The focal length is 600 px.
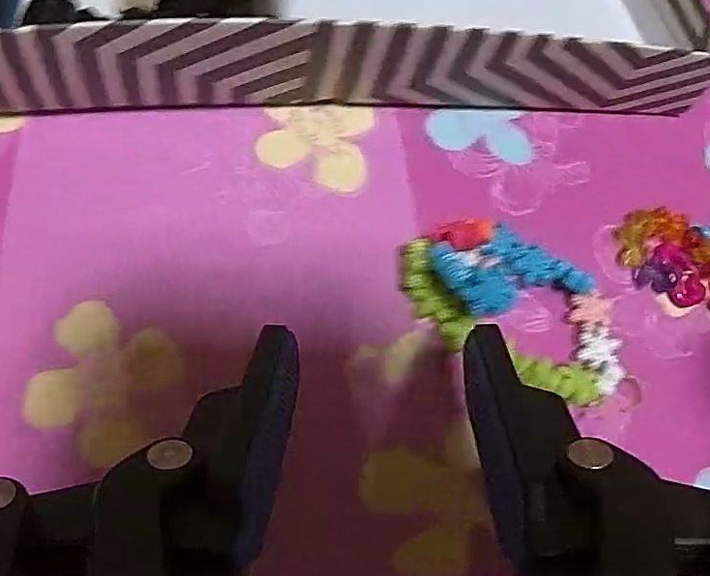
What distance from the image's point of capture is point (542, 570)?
0.072 m

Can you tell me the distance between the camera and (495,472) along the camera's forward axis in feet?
0.298

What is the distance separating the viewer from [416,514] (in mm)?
138

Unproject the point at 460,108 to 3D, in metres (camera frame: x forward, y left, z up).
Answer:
(0.183, -0.034, 0.057)

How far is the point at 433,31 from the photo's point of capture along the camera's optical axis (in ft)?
0.464

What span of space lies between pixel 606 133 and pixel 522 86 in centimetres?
4.3

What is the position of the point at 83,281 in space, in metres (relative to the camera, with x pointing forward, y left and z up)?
(0.143, 0.070, 0.000)

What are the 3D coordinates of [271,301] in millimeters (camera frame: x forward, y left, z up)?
(151, 21, -4)

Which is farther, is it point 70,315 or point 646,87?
point 646,87

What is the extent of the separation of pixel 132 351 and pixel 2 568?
3.31 inches

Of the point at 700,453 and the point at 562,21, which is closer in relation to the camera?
the point at 700,453

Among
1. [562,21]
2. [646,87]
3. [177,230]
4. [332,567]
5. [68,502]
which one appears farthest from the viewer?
[562,21]

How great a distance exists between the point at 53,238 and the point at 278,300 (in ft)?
0.208

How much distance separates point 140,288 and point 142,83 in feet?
0.181

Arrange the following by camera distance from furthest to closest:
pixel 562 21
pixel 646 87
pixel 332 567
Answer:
pixel 562 21 > pixel 646 87 > pixel 332 567

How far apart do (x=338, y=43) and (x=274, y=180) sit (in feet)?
0.138

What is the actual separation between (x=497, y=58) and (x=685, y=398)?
118 mm

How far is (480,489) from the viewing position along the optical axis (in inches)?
5.63

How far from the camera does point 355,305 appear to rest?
15.4cm

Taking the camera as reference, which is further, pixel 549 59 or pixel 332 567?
pixel 549 59

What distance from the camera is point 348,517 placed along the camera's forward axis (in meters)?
0.136

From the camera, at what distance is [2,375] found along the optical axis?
0.131 meters

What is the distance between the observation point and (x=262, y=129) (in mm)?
168
